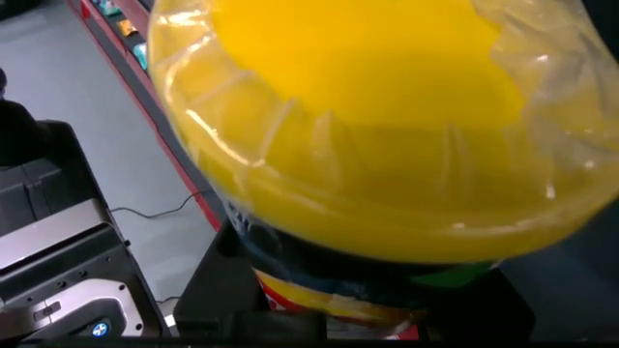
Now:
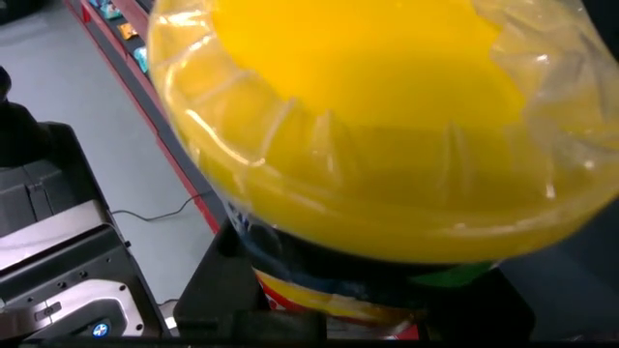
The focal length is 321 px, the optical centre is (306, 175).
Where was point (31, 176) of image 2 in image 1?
[30, 175]
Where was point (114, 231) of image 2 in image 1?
[113, 230]
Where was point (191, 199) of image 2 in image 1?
[192, 196]
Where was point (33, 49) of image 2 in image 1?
[32, 45]
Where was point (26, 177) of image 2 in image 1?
[25, 176]
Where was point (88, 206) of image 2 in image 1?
[87, 205]
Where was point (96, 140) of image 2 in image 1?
[96, 137]
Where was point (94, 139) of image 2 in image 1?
[94, 136]
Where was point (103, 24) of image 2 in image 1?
[102, 20]
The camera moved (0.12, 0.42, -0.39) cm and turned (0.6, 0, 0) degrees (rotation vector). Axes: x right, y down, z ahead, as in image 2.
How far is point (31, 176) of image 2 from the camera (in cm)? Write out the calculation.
Match in image 1: (30, 175)
Lens distortion: small
Corrected for the turn = (30, 175) rotated by (-0.6, 0, 0) degrees = (30, 178)
Disparity in y = 178 − 176 = 2 px, too small to triangulate
Depth by eye ≈ 46.7 cm
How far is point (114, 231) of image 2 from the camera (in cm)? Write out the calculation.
Match in image 1: (113, 230)
Lens distortion: small
Corrected for the turn = (113, 230) rotated by (-0.6, 0, 0) degrees = (113, 233)
Disparity in y = 233 − 231 = 2 px, too small to triangulate
Depth by eye ≈ 44.8 cm
